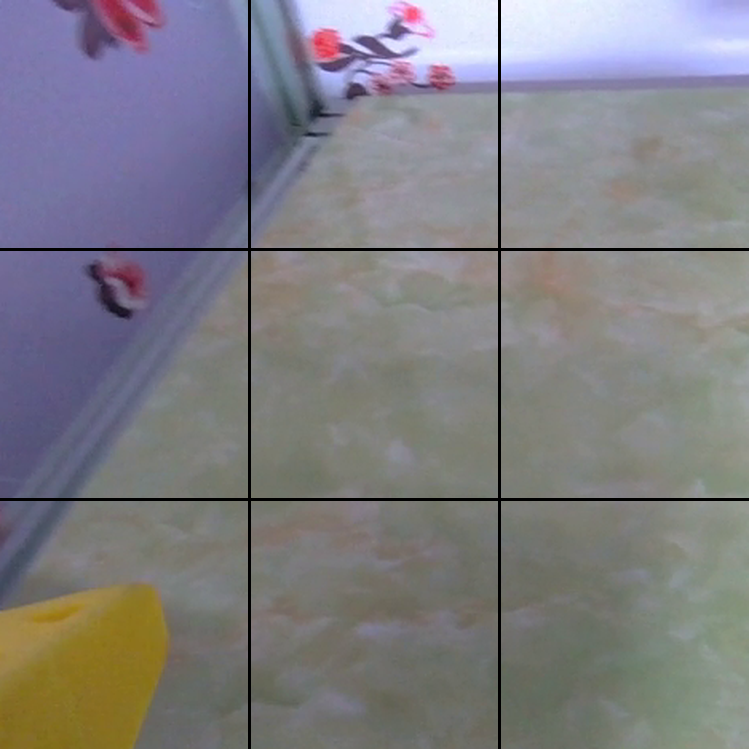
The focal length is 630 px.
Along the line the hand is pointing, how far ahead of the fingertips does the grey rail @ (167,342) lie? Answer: 9.2 inches
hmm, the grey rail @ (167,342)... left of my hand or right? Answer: Left
